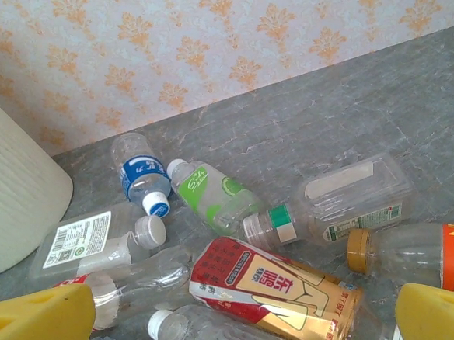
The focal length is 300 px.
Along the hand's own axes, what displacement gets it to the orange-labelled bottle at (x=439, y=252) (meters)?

right by 0.147 m; down by 0.074 m; forward by 0.113 m

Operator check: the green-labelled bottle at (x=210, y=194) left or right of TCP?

left

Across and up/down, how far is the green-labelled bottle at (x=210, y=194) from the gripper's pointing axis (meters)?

left by 0.038 m; down by 0.087 m

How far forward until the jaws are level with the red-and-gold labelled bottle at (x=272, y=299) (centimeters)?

about 10.4 cm

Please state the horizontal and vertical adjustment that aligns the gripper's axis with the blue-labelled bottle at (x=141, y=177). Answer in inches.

left by 5.3 in; down by 3.7 in

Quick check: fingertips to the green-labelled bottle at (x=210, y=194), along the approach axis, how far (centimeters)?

about 23.1 cm

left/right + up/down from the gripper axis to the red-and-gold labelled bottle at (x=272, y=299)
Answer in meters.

right by 0.022 m; down by 0.111 m

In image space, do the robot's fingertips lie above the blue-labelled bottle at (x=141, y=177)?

no

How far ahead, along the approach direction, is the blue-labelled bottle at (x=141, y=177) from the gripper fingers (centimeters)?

about 29.4 cm

